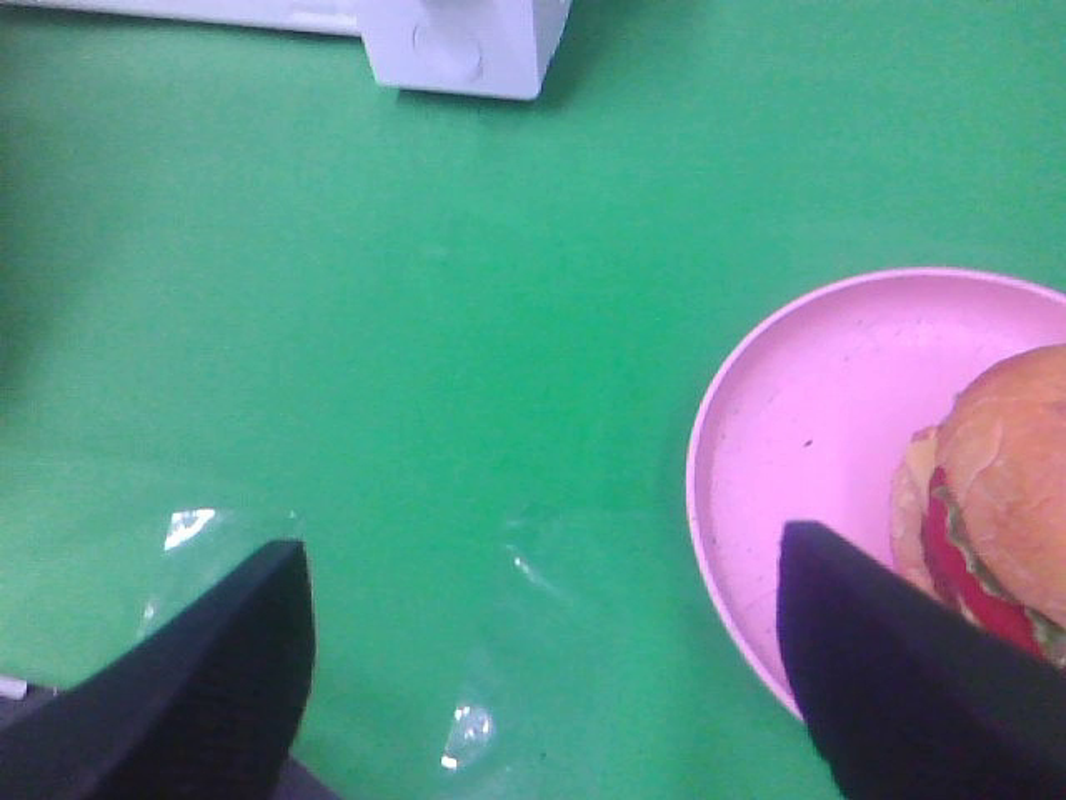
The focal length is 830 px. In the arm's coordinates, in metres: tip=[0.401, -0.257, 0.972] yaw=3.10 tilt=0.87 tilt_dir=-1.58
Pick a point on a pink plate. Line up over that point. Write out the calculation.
Pink plate: at (816, 434)
Where the gripper would land: (543, 742)
Gap right in the picture: about 0.119 m
Gap up in the picture: about 0.118 m
Picture right, in the arm's axes = (cos(yaw), sin(yaw)) = (cos(3.10), sin(3.10)) = (-0.999, 0.042)
Picture up, in the arm's axes = (-sin(yaw), cos(yaw)) = (-0.042, -0.999)
Move = gap right * picture right + gap up * picture up = 0.119 * (-0.999, 0.042) + 0.118 * (-0.042, -0.999) = (-0.124, -0.113) m
New position = tip + move = (0.401, -0.257) + (-0.124, -0.113) = (0.277, -0.370) m
Length of the move = sqrt((-0.124)^2 + (-0.113)^2) = 0.168 m
Lined up before the move (within 0.02 m)? 0.168 >= 0.02, so no
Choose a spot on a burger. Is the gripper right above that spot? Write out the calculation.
Burger: at (995, 499)
Where the gripper would land: (543, 742)
Gap right in the picture: about 0.143 m
Gap up in the picture: about 0.061 m
Picture right, in the arm's axes = (cos(yaw), sin(yaw)) = (cos(3.10), sin(3.10)) = (-0.999, 0.042)
Picture up, in the arm's axes = (-sin(yaw), cos(yaw)) = (-0.042, -0.999)
Move = gap right * picture right + gap up * picture up = 0.143 * (-0.999, 0.042) + 0.061 * (-0.042, -0.999) = (-0.145, -0.055) m
New position = tip + move = (0.401, -0.257) + (-0.145, -0.055) = (0.256, -0.312) m
Length of the move = sqrt((-0.145)^2 + (-0.055)^2) = 0.155 m
Lined up (within 0.02 m)? 0.155 >= 0.02, so no
